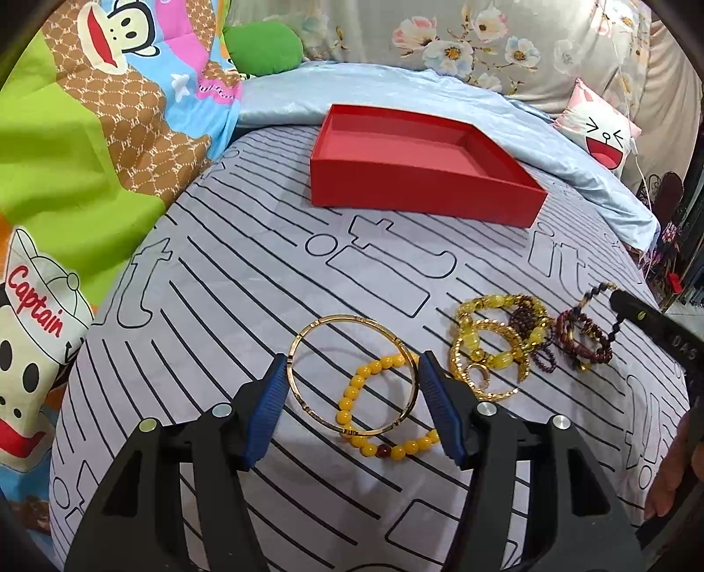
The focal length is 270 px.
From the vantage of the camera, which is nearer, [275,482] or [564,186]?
[275,482]

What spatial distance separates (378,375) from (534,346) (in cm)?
10.8

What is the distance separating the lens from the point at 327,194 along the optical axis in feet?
0.768

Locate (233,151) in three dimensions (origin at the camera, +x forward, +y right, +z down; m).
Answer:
(0.329, -0.171, -0.194)

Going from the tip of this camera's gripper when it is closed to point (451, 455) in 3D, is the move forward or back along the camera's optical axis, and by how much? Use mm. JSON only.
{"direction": "back", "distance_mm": 65}

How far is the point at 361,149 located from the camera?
340mm

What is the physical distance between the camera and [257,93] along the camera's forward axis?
1.462ft

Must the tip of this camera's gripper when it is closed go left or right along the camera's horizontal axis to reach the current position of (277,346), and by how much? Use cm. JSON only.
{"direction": "left", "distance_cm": 4.5}

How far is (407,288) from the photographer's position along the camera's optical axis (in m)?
0.190

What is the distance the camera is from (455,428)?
6.9cm

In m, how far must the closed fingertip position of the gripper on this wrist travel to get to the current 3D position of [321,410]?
0.036

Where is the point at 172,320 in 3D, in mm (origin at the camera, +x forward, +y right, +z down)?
(157, -124, 24)

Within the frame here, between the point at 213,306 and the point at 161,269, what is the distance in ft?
0.227

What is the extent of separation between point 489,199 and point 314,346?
20.9 cm

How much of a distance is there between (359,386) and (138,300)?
177 mm

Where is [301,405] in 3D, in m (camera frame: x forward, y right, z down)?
(0.133, -0.027, 0.064)

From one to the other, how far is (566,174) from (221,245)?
0.620m

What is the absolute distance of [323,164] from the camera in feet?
0.687

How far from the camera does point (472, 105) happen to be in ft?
1.927

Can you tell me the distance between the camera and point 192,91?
0.326 meters

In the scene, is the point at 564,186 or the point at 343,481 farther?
the point at 564,186

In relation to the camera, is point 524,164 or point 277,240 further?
point 524,164

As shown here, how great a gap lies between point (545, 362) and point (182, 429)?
21.6cm

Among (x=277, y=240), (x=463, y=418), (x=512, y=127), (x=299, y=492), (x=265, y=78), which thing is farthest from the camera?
(x=265, y=78)

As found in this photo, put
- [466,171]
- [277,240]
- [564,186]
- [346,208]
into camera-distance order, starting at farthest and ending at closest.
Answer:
[564,186]
[466,171]
[346,208]
[277,240]

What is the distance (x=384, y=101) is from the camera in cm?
44.6

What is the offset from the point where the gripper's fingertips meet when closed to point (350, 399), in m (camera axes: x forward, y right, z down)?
(0.006, -0.001, 0.026)
